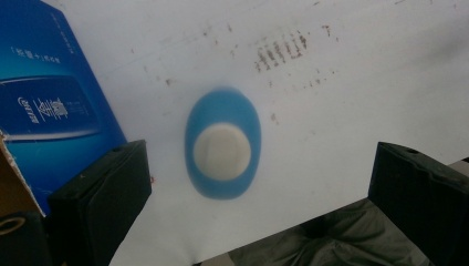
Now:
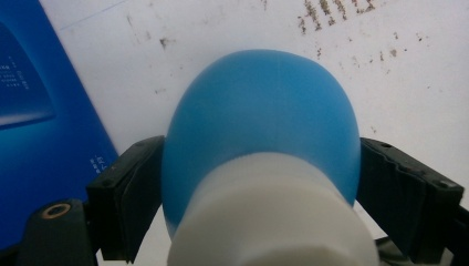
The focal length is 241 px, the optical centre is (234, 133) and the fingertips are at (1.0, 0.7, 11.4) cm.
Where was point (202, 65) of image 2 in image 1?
[195, 97]
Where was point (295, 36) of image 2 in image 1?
[254, 74]
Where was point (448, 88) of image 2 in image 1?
[356, 102]
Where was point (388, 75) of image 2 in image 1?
[316, 95]
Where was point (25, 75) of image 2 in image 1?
[87, 107]
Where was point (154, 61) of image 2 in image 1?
[162, 94]
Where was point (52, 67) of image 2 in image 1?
[97, 101]
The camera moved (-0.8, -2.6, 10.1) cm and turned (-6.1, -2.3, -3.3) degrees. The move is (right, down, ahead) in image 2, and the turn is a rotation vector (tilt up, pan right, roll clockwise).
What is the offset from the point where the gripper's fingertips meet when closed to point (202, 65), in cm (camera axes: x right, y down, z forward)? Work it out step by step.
Same point in image 1: (195, 97)
Lens distortion: small
Without the rotation = (195, 97) rotated by (6.1, 2.3, 3.3) degrees = (207, 69)
Disparity in x = 207 - 202 = 5 px, too small to triangulate
Depth ≈ 20.9 cm
Right of the camera = (x - centre x) * depth / focal length = (202 - 234) * 20.9 / 241 = -2.8 cm
Down from the camera = (y - centre y) * depth / focal length = (65 - 133) * 20.9 / 241 = -5.9 cm
From the fingertips = (right, down, depth) - fingertips = (-2.8, -5.9, 20.9) - (1.0, 0.7, 11.4) = (-3.8, -6.6, 9.5) cm
Between the fingers? no
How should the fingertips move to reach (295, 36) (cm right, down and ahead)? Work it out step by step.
Same point in image 1: (254, 74)
Lens distortion: small
Without the rotation = (254, 74) rotated by (6.1, 2.3, 3.3) degrees = (269, 47)
Disparity in x = 269 - 295 = -26 px
Pixels from centre = 269 - 234 = 35 px
Depth = (focal length * move right - pixels from centre * move ahead) / disparity = (241 * (-0.8) - 35 * 10.1) / (-26) = (-192.8 - 353.5) / (-26) = -546.3 / (-26) = 21.0 cm
Right of the camera = (x - centre x) * depth / focal length = (295 - 234) * 21.0 / 241 = 5.3 cm
Down from the camera = (y - centre y) * depth / focal length = (36 - 133) * 21.0 / 241 = -8.5 cm
From the fingertips = (right, down, depth) - fingertips = (5.3, -8.5, 21.0) - (1.0, 0.7, 11.4) = (4.3, -9.2, 9.6) cm
Between the fingers? no
